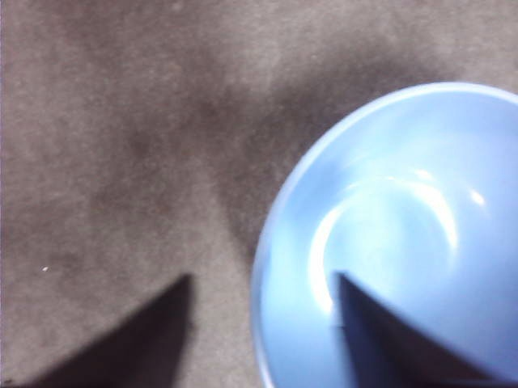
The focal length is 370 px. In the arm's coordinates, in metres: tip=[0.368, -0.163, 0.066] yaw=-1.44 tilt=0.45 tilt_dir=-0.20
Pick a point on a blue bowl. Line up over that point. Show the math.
Blue bowl: pixel (400, 201)
Going straight down, the gripper lands at: (267, 282)
Gap right in the picture ≈ 0.062 m
Gap up in the picture ≈ 0.029 m
Picture right, in the arm's axes = (cos(yaw), sin(yaw)) = (cos(-1.44), sin(-1.44)) = (0.130, -0.991)
Picture up, in the arm's axes = (-sin(yaw), cos(yaw)) = (0.991, 0.130)
Move = gap right × picture right + gap up × picture up = 0.062 × (0.130, -0.991) + 0.029 × (0.991, 0.130) = (0.037, -0.058) m
New position = tip + move = (0.368, -0.163) + (0.037, -0.058) = (0.405, -0.221) m
Length of the move = √(0.037² + (-0.058)²) = 0.069 m
Lined up before moving (within 0.02 m)? 0.069 ≥ 0.02, so no
